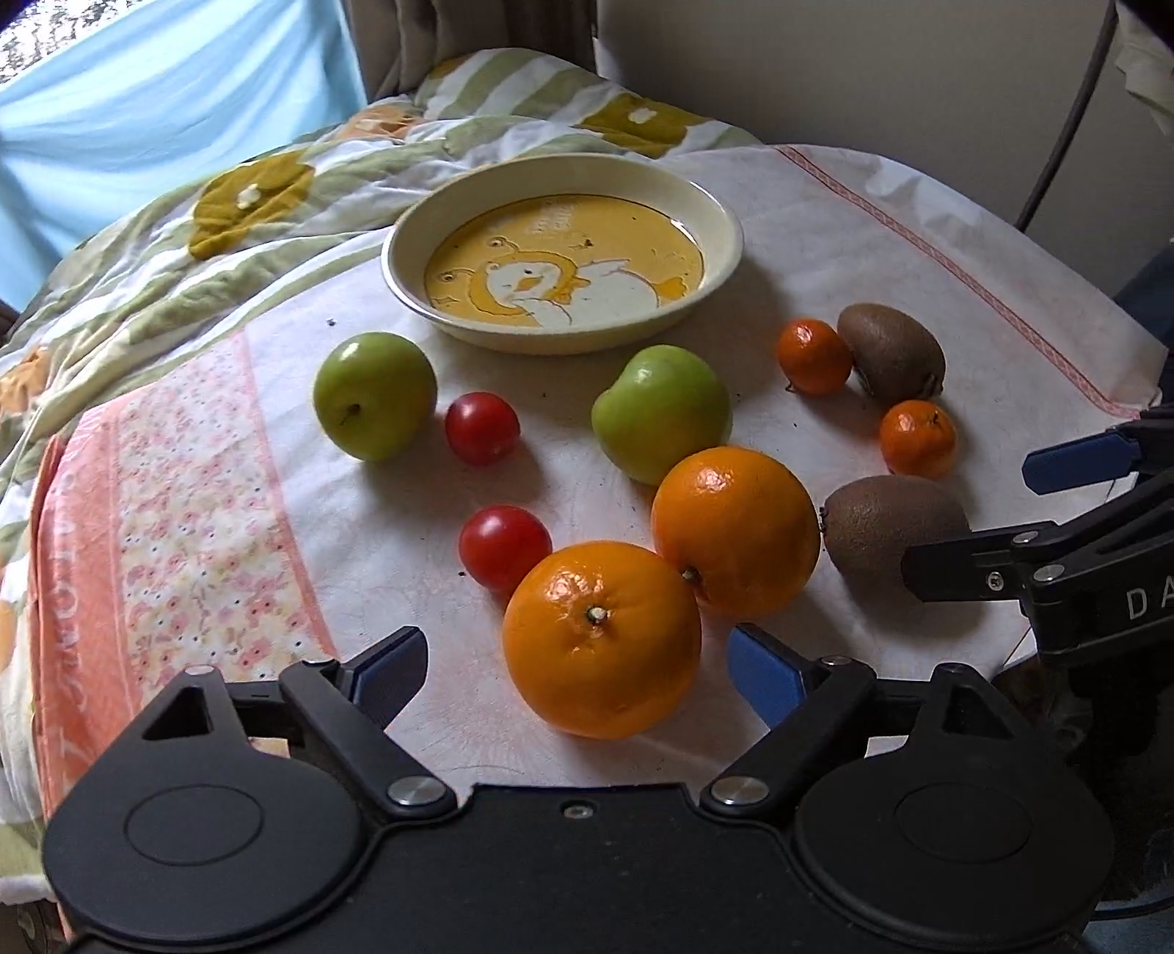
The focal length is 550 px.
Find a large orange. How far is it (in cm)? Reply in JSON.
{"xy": [601, 630], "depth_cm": 14.4}
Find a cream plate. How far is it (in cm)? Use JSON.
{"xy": [572, 253], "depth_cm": 29.8}
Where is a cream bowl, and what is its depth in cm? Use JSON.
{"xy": [430, 223], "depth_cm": 29.9}
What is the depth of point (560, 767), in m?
0.17
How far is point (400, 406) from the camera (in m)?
0.21
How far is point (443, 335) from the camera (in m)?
0.27
